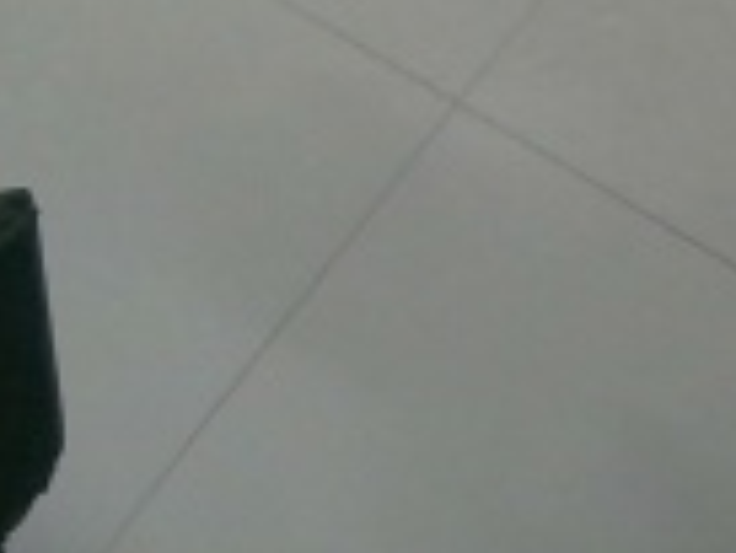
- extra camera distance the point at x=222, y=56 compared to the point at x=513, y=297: 2.9 cm
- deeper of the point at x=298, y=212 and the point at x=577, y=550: the point at x=298, y=212
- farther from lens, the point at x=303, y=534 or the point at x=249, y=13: the point at x=249, y=13
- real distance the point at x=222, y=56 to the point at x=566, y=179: 6.6 cm
